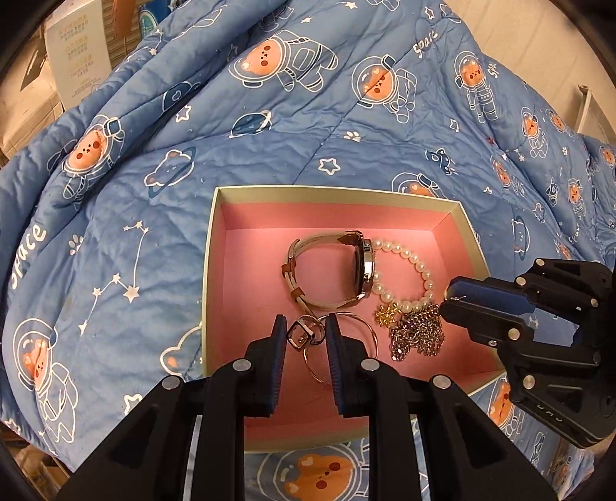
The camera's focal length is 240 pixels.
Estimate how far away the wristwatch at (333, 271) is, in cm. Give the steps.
Real span ≈ 5.9 cm
Opposite edges: (286, 282), (374, 262)
Span in pixels = √((374 - 286)² + (282 - 262)²) = 90 px
Depth = focal length · real span / span in pixels = 240 · 5.9 / 90 = 15.7 cm
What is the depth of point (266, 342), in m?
0.097
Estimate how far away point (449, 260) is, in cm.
19.5
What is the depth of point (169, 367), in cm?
12.5
